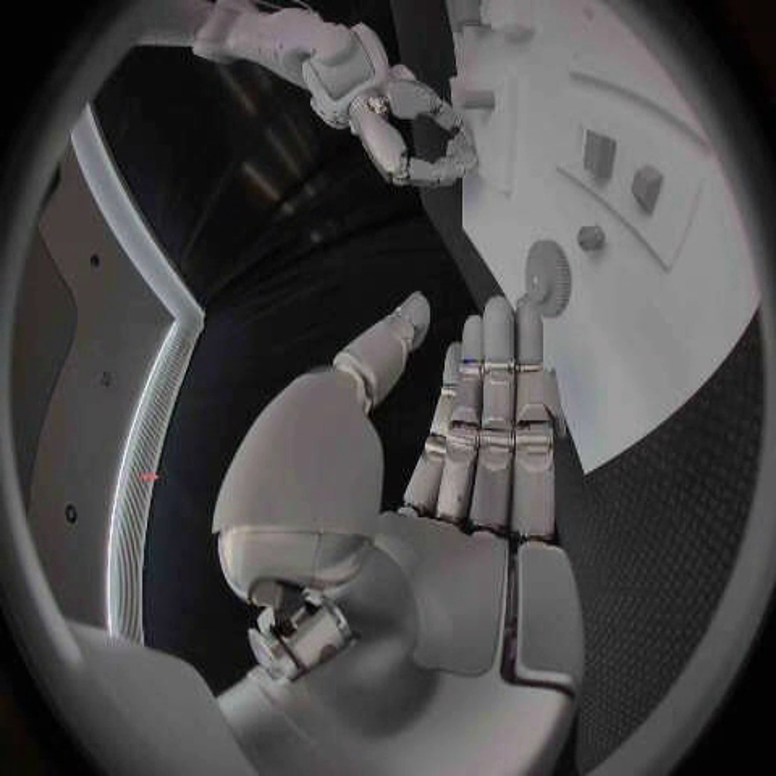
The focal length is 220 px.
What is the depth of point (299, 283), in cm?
119.2
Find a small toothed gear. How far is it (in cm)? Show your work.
Position in the image: (548, 274)
Endpoints: (548, 240), (548, 316)
Span in the image = 316 - 240 = 76 px
True span ≈ 6.0 cm
Depth = focal length × true span / span in the image = 220 × 6.0 / 76 = 17.4 cm
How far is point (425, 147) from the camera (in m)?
0.437
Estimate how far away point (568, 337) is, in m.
0.168
